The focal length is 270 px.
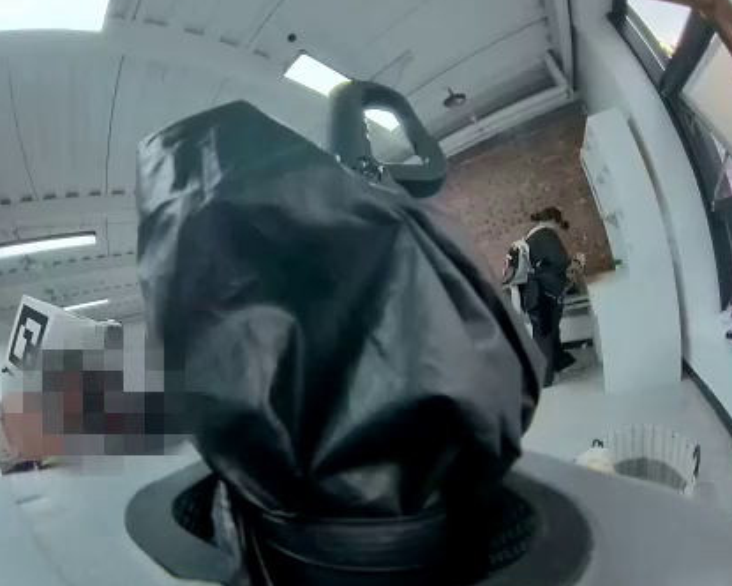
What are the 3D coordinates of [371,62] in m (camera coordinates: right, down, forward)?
(0.054, -1.802, 1.742)

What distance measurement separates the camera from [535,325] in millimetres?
1846

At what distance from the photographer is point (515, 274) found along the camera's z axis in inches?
77.37

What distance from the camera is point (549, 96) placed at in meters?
1.96

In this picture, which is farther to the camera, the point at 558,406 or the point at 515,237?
the point at 515,237

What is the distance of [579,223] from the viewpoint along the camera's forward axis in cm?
226.9

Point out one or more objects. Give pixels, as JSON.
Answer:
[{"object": "folded black umbrella", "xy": [327, 334]}]

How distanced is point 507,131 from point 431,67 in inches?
47.32

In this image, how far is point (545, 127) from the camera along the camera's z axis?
7.528ft

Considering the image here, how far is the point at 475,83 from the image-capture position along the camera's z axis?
7.186 ft

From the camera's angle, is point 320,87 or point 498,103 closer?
point 320,87

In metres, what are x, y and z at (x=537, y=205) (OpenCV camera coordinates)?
(1.811, -0.940, 2.521)

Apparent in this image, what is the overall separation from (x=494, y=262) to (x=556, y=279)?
3.792 ft

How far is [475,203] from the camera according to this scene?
2.96m

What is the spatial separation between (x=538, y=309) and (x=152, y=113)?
3244 mm

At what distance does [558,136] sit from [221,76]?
10.082 feet

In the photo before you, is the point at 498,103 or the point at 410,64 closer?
the point at 410,64

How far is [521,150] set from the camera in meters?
2.52
